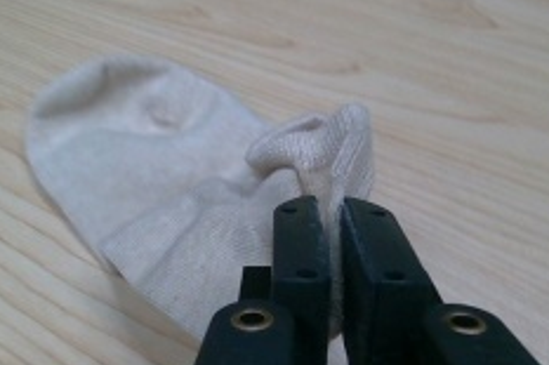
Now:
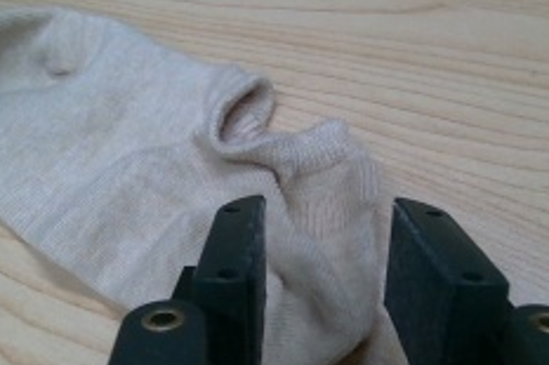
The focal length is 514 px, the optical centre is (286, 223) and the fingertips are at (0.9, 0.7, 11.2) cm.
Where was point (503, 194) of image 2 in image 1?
out of view
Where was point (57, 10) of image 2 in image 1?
[170, 65]
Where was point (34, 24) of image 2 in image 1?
[149, 73]
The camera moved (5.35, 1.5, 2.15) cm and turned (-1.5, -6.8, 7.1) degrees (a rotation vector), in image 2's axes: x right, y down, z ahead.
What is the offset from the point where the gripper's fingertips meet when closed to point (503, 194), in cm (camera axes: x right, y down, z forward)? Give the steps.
In image 1: out of view, so can't triangulate
Depth ≈ 13.5 cm
Right of the camera = (x - centre x) × depth / focal length = (503 - 286) × 13.5 / 514 = 5.7 cm
Down from the camera = (y - centre y) × depth / focal length = (194 - 223) × 13.5 / 514 = -0.8 cm
From the fingertips = (right, down, depth) - fingertips = (5.7, -0.8, 13.5) - (0.9, 0.7, 11.2) = (4.8, -1.5, 2.3) cm
Between the fingers? no
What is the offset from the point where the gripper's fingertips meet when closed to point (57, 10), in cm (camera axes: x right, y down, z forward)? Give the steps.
In image 1: (170, 65)
Lens distortion: small
With the camera's turn undone = (170, 65) rotated by (1.5, 6.8, -7.1) degrees = (213, 65)
Shift in x = 213 - 57 = 156 px
Pixels from centre = 213 - 286 = -73 px
Depth = (focal length × move right - pixels from centre × move ahead) / shift = (514 × 5.35 - (-73) × 2.15) / 156 = (2749.9 - (-156.95)) / 156 = 2906.85 / 156 = 18.6 cm
Right of the camera = (x - centre x) × depth / focal length = (57 - 286) × 18.6 / 514 = -8.3 cm
Down from the camera = (y - centre y) × depth / focal length = (10 - 223) × 18.6 / 514 = -7.7 cm
From the fingertips = (right, down, depth) - fingertips = (-8.3, -7.7, 18.6) - (0.9, 0.7, 11.2) = (-9.2, -8.4, 7.4) cm
Between the fingers? no
